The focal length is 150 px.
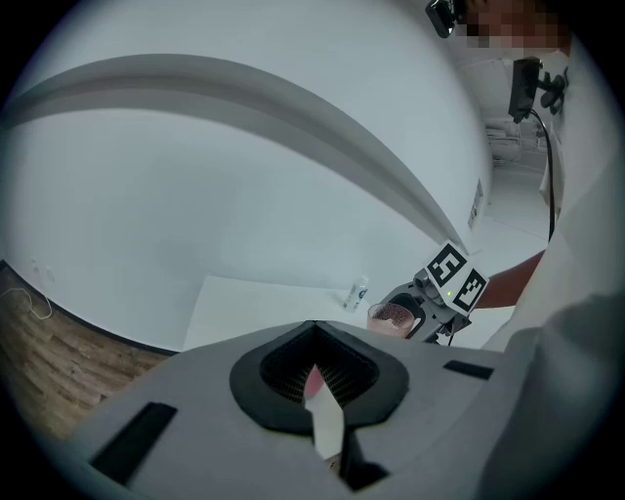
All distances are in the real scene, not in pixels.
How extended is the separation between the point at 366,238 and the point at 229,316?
0.754 m

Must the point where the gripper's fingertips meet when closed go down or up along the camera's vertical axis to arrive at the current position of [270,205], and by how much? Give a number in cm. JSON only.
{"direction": "up", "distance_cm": 23.1}

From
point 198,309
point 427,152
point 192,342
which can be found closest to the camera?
point 192,342

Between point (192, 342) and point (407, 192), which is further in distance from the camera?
point (407, 192)

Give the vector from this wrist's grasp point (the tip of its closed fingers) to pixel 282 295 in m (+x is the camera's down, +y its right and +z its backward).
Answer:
(0.141, -0.142, -0.494)

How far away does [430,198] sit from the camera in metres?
0.744

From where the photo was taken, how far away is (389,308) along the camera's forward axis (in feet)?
0.836

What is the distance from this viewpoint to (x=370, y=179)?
693 millimetres

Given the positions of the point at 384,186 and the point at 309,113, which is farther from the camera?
the point at 384,186

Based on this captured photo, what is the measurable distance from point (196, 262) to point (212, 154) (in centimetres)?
43.0

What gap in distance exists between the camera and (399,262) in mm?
1035

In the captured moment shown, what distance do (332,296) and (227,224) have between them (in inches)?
23.43

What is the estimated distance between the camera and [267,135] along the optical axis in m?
0.462

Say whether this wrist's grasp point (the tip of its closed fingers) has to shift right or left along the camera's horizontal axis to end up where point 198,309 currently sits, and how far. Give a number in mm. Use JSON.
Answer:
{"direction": "left", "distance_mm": 357}

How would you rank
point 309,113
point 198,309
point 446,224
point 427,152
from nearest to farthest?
point 198,309 → point 309,113 → point 427,152 → point 446,224

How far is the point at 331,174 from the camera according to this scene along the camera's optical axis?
61.2 cm

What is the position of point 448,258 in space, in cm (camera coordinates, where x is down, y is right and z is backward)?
(1.2, 19.3, -16.9)

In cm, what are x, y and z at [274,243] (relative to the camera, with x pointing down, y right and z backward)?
(-2.7, -17.1, -62.9)

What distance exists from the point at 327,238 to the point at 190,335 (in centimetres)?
64.3

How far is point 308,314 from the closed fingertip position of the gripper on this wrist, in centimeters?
47.5

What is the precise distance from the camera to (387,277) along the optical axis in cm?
103.7

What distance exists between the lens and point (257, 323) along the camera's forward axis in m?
0.413

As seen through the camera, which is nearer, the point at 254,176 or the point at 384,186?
the point at 254,176

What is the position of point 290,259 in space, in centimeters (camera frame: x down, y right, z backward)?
(4.5, -11.1, -68.4)

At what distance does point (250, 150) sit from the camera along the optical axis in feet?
1.522

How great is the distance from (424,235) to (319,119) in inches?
45.03

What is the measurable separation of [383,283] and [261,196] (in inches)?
39.41
